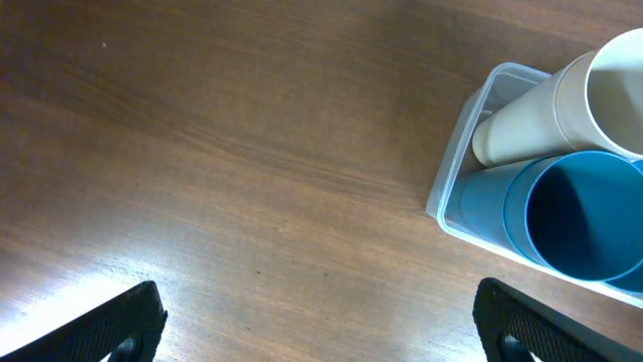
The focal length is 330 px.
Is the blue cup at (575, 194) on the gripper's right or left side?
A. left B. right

B.

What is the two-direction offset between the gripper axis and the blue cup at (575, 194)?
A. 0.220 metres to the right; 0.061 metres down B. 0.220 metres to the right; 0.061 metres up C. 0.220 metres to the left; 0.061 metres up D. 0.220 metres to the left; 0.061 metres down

A.

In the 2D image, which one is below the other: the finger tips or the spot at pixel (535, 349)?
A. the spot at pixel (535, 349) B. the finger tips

A.

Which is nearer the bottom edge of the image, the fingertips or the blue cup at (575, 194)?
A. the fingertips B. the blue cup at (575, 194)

A.

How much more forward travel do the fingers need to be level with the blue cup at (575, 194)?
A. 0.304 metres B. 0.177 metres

B.

